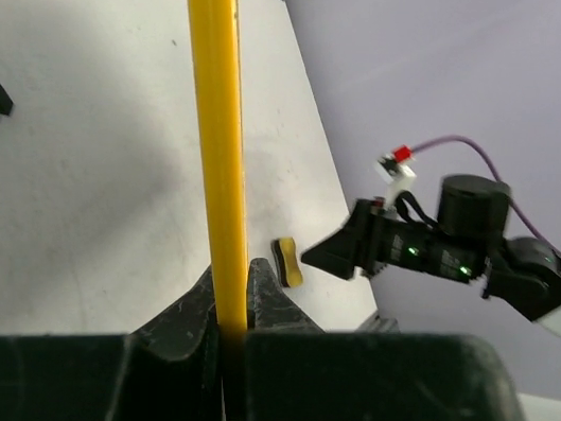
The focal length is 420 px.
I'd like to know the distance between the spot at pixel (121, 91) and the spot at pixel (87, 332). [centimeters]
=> 25 cm
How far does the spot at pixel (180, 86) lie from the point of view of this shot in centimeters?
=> 53 cm
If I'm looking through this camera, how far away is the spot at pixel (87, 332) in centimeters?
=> 34 cm
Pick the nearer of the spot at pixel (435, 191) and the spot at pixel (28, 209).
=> the spot at pixel (28, 209)
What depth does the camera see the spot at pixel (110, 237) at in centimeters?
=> 38 cm
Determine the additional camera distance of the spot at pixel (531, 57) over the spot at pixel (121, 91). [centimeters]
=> 28 cm
